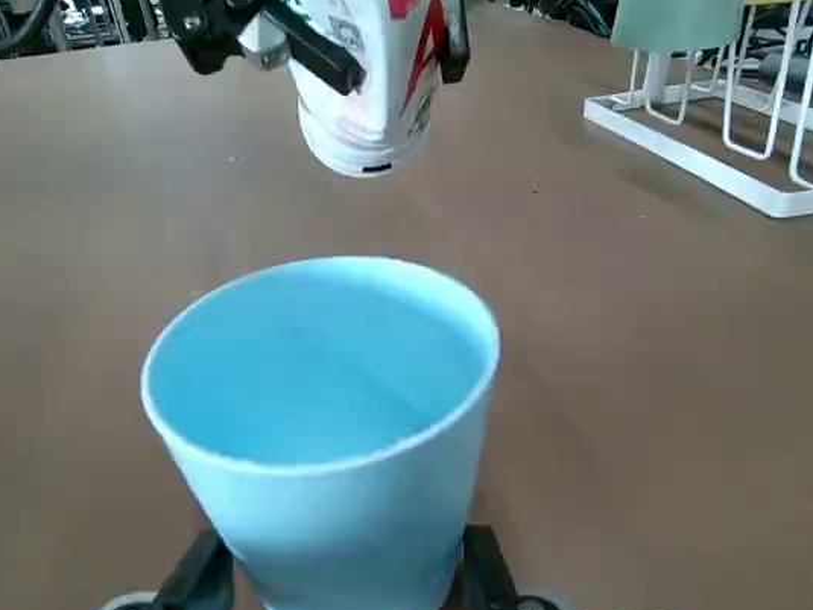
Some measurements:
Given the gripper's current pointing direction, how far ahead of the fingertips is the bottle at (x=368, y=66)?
42 millimeters in the pointing direction.
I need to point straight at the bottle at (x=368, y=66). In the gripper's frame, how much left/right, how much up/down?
It's 4 millimeters to the right and 136 millimeters up in the gripper's frame.
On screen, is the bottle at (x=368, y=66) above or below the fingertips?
In the picture, the bottle at (x=368, y=66) is above the fingertips.
